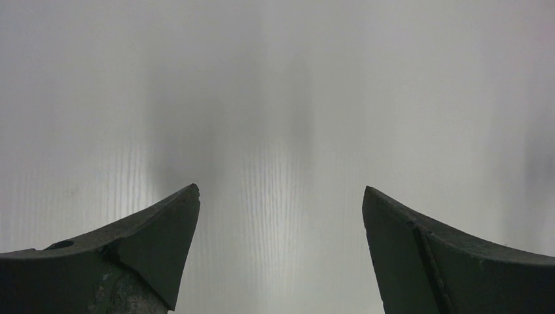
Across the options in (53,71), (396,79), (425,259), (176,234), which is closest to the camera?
(425,259)

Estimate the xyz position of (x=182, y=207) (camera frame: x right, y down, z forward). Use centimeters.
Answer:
(-4.3, 2.0, 12.2)

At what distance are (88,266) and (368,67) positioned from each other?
12.75 inches

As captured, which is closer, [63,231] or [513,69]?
[63,231]

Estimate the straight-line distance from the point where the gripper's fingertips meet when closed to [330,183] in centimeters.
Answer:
16.5

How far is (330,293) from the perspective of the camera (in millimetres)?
305

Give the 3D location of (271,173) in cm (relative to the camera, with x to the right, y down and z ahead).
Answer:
(-1.1, 1.3, 28.3)

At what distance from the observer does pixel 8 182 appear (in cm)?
21.1

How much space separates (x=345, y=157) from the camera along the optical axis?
12.29 inches

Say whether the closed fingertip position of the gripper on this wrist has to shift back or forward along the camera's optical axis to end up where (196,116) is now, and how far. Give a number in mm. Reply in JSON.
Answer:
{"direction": "forward", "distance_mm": 109}

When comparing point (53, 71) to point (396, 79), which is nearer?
point (53, 71)

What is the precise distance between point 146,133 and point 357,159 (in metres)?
0.215

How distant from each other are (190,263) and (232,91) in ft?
0.539

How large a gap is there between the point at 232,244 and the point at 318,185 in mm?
106

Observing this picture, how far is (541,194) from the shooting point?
439mm

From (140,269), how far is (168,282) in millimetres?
26

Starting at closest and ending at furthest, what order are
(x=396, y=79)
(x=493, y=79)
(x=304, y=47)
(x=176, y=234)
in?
(x=176, y=234) < (x=304, y=47) < (x=396, y=79) < (x=493, y=79)

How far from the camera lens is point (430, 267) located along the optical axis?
82 mm

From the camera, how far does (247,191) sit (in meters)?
0.274

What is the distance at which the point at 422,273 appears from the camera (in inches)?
3.39

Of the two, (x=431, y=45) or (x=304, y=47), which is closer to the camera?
(x=304, y=47)

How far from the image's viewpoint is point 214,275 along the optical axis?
26.3 cm

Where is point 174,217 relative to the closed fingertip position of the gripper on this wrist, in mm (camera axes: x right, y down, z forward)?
(-42, 6, -37)

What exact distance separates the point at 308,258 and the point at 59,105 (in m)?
0.262

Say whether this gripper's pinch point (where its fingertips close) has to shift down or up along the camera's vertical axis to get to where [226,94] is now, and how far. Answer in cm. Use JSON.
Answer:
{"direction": "up", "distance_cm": 7.9}

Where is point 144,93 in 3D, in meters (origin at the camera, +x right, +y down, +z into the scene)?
(-0.120, -0.057, 0.243)

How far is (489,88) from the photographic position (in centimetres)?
39.7
